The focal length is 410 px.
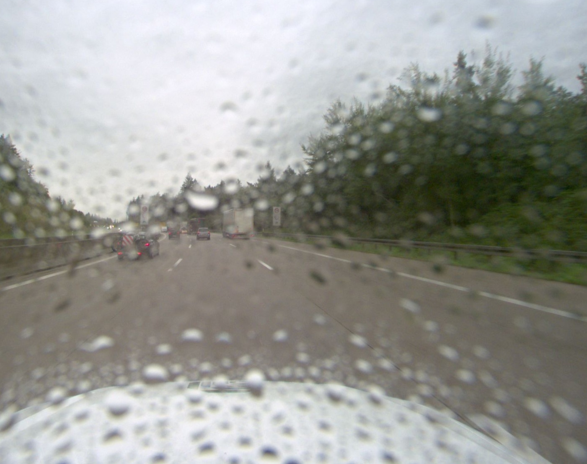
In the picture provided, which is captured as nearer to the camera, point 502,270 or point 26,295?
point 26,295

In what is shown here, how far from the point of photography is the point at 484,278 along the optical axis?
1284cm

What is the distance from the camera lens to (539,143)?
2288 cm

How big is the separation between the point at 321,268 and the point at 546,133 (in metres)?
15.6

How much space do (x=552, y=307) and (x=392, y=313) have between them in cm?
299

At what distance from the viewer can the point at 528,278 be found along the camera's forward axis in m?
13.0

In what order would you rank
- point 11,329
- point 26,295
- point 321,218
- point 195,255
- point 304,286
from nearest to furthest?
point 11,329 → point 26,295 → point 304,286 → point 195,255 → point 321,218

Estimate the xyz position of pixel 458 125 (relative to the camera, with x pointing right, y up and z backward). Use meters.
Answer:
(9.29, 6.15, -26.11)

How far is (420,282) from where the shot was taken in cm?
1164

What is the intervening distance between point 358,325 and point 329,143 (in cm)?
3981

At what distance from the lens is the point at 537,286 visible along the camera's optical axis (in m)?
11.2

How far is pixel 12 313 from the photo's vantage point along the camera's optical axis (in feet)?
22.0

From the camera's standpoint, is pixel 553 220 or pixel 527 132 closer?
pixel 553 220

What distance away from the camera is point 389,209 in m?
39.6

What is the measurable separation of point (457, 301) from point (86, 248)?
14465 millimetres

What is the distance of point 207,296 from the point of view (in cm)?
887

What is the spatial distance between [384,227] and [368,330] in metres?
28.5

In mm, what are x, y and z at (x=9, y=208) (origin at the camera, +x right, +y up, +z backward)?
(-51306, 4117, -65061)

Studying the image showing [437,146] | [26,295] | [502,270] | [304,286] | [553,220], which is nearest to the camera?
[26,295]

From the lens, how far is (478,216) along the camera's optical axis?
26.9 m

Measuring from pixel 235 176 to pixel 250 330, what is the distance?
149 feet

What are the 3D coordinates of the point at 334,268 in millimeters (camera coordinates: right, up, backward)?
(1321, -1297, -15483)

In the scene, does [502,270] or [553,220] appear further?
[553,220]
